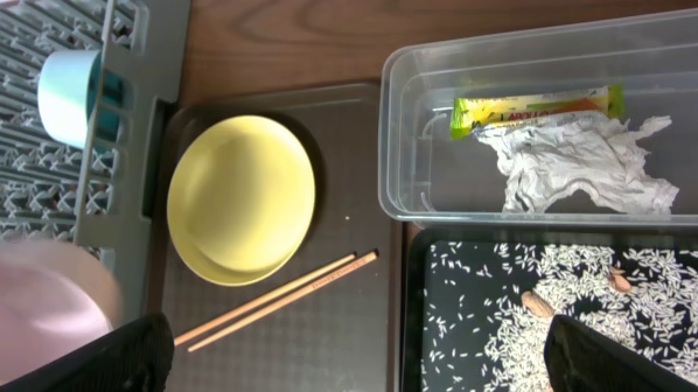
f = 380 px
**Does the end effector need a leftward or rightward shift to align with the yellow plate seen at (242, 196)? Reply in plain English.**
Compared with the jaws, the yellow plate seen at (242, 196) is off to the left.

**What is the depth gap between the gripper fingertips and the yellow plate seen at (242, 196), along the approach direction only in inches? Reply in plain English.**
In the gripper's forward direction, the gap from the tips to the yellow plate seen at (242, 196) measures 12.6 inches.

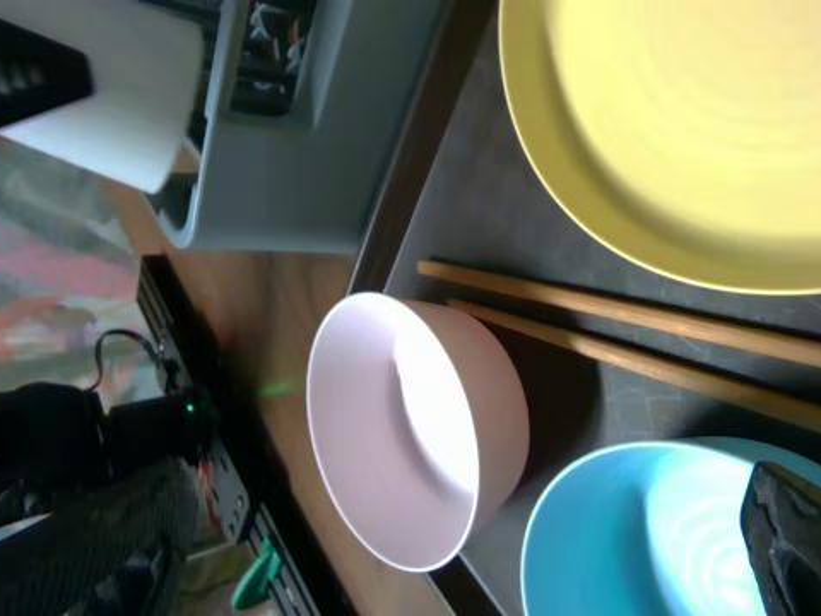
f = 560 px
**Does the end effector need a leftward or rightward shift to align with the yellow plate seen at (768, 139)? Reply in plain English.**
Compared with the jaws, the yellow plate seen at (768, 139) is off to the right.

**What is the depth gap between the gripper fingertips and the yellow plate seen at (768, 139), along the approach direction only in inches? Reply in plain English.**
In the gripper's forward direction, the gap from the tips to the yellow plate seen at (768, 139) measures 3.8 inches.

